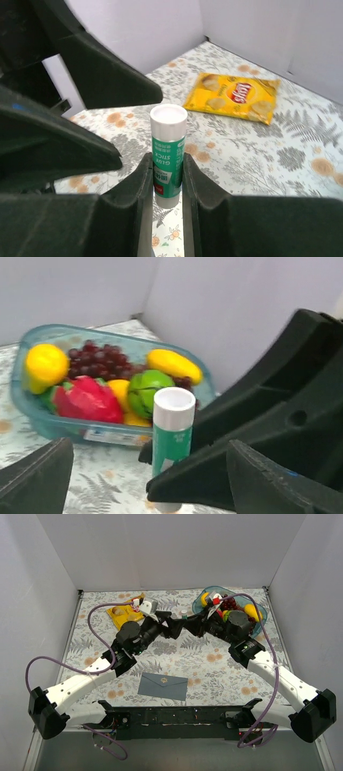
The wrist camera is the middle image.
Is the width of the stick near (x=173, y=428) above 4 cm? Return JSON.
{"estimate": false}
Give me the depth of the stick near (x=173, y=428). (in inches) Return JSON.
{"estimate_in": 6.0}
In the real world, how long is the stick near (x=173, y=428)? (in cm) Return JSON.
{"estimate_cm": 3.8}
